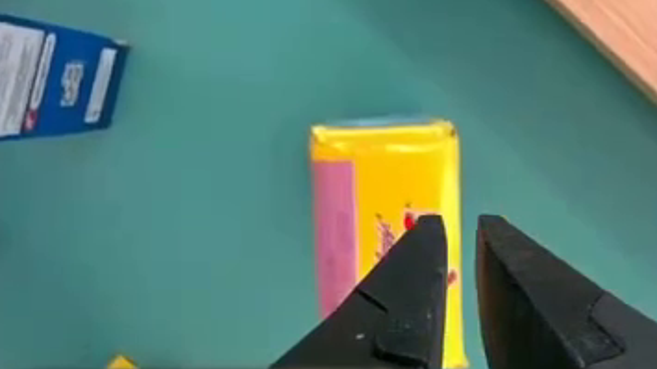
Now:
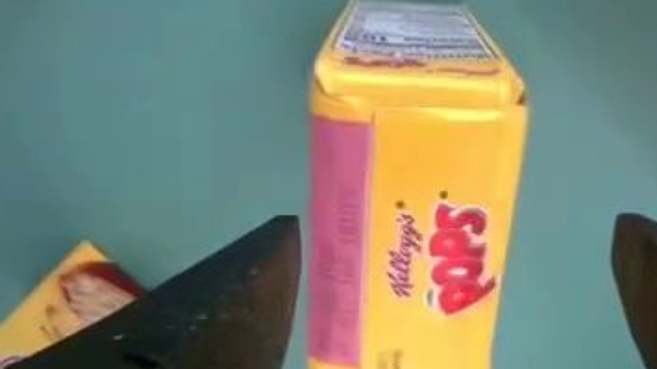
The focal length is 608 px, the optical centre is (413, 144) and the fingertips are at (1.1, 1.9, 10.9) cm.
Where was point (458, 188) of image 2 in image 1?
[417, 199]
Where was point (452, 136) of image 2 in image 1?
[408, 162]
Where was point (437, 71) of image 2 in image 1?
[393, 127]
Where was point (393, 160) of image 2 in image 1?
[369, 184]
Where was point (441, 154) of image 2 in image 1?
[402, 176]
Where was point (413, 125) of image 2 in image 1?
[380, 157]
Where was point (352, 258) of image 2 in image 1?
[349, 262]
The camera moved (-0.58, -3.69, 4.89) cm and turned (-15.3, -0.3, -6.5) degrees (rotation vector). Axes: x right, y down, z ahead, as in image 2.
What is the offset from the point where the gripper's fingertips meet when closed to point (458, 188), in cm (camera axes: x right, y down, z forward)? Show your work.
Same point in image 1: (417, 199)
Lens distortion: small
With the camera's turn undone = (417, 199) rotated by (15.3, 0.3, 6.5) degrees = (423, 36)
Shift in y = 36 - 188 = -152 px
Pixels from centre = 36 - 144 = -108 px
Depth = (focal length * move down - pixels from centre * move ahead) / shift = (608 * (-3.69) - (-108) * 4.89) / (-152) = (-2243.52 - (-528.12)) / (-152) = -1715.4 / (-152) = 11.3 cm
Right of the camera = (x - centre x) * depth / focal length = (458 - 413) * 11.3 / 608 = 0.8 cm
Down from the camera = (y - centre y) * depth / focal length = (188 - 144) * 11.3 / 608 = 0.8 cm
From the fingertips = (right, down, depth) - fingertips = (0.8, 0.8, 11.3) - (1.1, 1.9, 10.9) = (-0.3, -1.1, 0.4) cm
If I closed now, would that point be between the fingertips? maybe
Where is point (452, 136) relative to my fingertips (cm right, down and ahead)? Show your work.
Same point in image 1: (408, 162)
Lens distortion: small
With the camera's turn undone = (408, 162) rotated by (15.3, 0.3, 6.5) degrees = (418, -3)
Shift in y = -3 - 136 = -139 px
Pixels from centre = -3 - 144 = -147 px
Depth = (focal length * move down - pixels from centre * move ahead) / shift = (608 * (-3.69) - (-147) * 4.89) / (-139) = (-2243.52 - (-718.83)) / (-139) = -1524.69 / (-139) = 11.0 cm
Right of the camera = (x - centre x) * depth / focal length = (452 - 413) * 11.0 / 608 = 0.7 cm
Down from the camera = (y - centre y) * depth / focal length = (136 - 144) * 11.0 / 608 = -0.1 cm
From the fingertips = (right, down, depth) - fingertips = (0.7, -0.1, 11.0) - (1.1, 1.9, 10.9) = (-0.4, -2.0, 0.1) cm
If I closed now, would that point be between the fingertips? no
